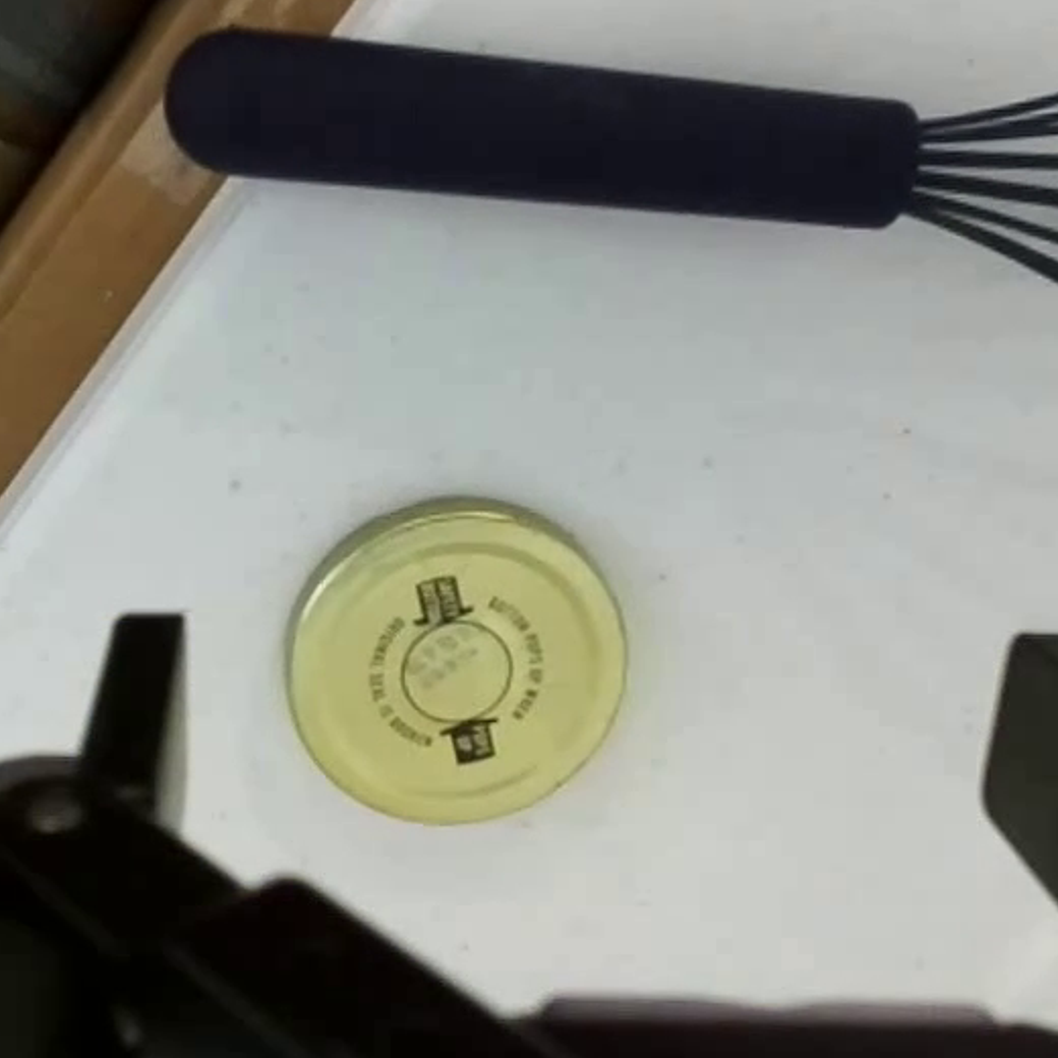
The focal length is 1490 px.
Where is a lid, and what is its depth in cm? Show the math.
Location: (456, 627)
Edge pixels: (302, 737), (606, 586)
Span in pixels = sqrt((606 - 302)^2 + (737 - 586)^2) = 339 px
True span: about 6.5 cm
Depth = focal length * true span / span in pixels = 1490 * 6.5 / 339 = 28.6 cm
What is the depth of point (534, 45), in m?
0.257
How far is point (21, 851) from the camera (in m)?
0.110
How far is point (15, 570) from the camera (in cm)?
28.4
